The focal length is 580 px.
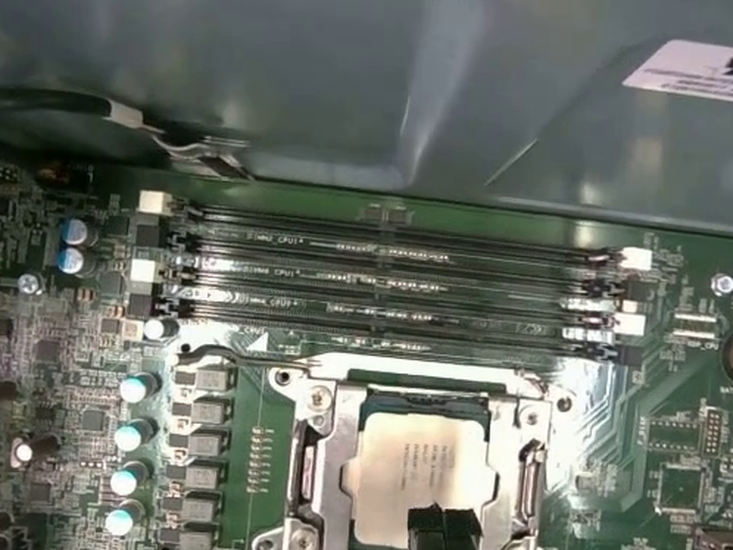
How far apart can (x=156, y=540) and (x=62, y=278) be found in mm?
91

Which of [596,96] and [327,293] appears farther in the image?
[327,293]

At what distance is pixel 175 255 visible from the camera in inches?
7.26

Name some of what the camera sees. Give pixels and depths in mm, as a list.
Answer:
- socket (306, 459): 187 mm
- motherboard (673, 465): 193 mm
- cpu (420, 465): 184 mm

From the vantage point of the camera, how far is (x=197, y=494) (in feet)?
0.614

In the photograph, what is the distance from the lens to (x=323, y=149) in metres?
0.170

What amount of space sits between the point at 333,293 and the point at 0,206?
11.0cm

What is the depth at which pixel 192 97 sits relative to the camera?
0.141 m

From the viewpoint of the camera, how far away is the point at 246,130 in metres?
0.161

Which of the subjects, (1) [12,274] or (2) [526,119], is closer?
(2) [526,119]

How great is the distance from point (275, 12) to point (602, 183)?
0.102m

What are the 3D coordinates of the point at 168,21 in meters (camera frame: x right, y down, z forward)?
(-0.034, -0.043, 0.104)

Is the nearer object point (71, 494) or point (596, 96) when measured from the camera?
point (596, 96)

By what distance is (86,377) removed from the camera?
19.3cm

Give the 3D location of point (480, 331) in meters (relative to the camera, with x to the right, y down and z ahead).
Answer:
(0.038, 0.019, 0.193)

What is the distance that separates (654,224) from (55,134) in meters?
0.189

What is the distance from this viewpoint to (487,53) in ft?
0.300

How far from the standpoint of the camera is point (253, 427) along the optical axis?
0.631 ft
